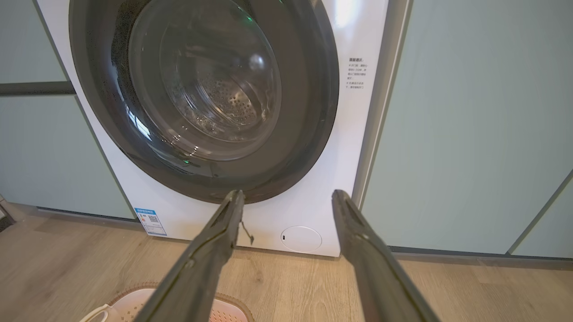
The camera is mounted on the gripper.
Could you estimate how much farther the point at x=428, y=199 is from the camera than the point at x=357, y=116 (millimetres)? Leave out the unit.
91
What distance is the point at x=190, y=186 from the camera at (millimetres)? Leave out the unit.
496
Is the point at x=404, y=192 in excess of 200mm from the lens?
yes
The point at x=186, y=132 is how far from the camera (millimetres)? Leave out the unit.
490
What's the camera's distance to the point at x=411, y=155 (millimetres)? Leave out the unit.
450
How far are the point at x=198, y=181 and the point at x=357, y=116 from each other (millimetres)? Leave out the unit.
362
